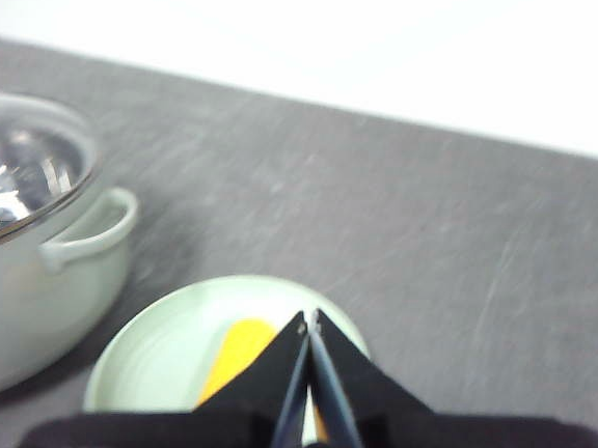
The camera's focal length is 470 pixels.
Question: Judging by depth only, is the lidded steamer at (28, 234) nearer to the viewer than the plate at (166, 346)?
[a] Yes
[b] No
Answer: a

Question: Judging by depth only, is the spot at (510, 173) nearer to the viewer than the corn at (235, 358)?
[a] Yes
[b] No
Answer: b

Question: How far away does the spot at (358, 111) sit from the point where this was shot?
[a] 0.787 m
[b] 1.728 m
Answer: a

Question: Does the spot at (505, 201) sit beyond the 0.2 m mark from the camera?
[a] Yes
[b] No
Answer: a

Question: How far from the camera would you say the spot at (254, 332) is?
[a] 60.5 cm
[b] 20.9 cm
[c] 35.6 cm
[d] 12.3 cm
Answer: c

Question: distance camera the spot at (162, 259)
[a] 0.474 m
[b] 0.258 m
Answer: a

